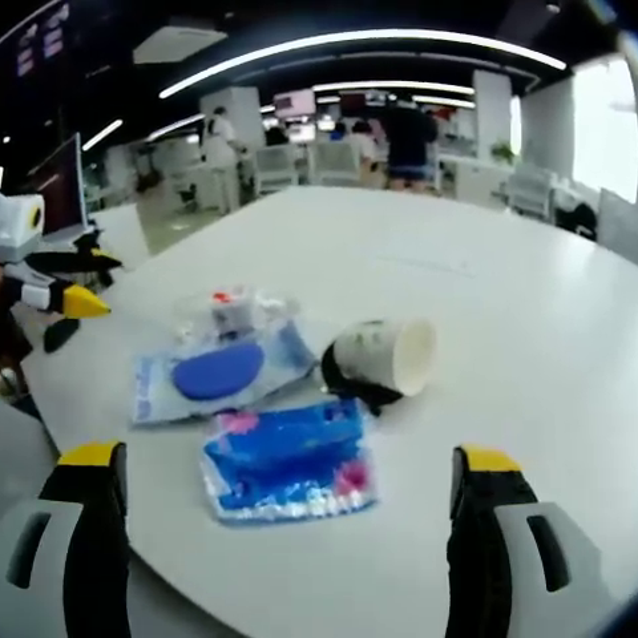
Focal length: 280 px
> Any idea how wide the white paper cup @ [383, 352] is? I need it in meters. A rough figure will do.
0.05 meters
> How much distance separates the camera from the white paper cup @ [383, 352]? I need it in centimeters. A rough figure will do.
22 centimeters
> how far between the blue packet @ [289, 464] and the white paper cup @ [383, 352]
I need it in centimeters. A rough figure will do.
12 centimeters
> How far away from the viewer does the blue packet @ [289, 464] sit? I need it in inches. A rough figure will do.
8 inches
